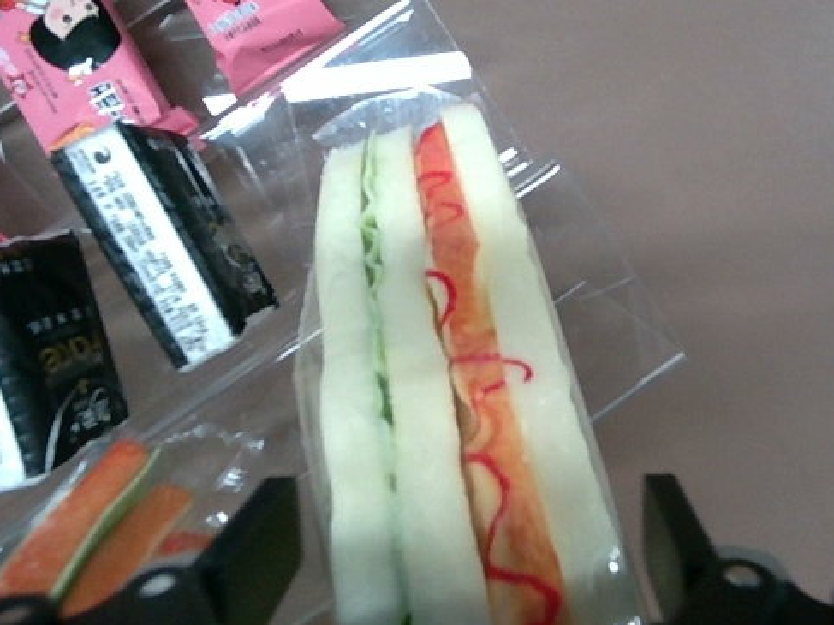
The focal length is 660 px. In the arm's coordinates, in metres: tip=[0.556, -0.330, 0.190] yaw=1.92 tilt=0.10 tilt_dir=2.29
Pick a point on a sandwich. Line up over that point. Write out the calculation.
Sandwich: at (459, 415)
Where the gripper would land: (476, 487)
Gap right in the picture ≈ -0.003 m
Gap up in the picture ≈ 0.024 m
Picture right, in the arm's axes = (cos(yaw), sin(yaw)) = (cos(1.92), sin(1.92)) = (-0.342, 0.940)
Picture up, in the arm's axes = (-sin(yaw), cos(yaw)) = (-0.940, -0.342)
Move = gap right · picture right + gap up · picture up = -0.003 · (-0.342, 0.940) + 0.024 · (-0.940, -0.342) = (-0.022, -0.011) m
Target = tip + move = (0.556, -0.330) + (-0.022, -0.011) = (0.534, -0.341) m
Distance to move = √((-0.022)² + (-0.011)²) = 0.025 m
Lined up before the move (within 0.02 m)? 0.025 ≥ 0.02, so no
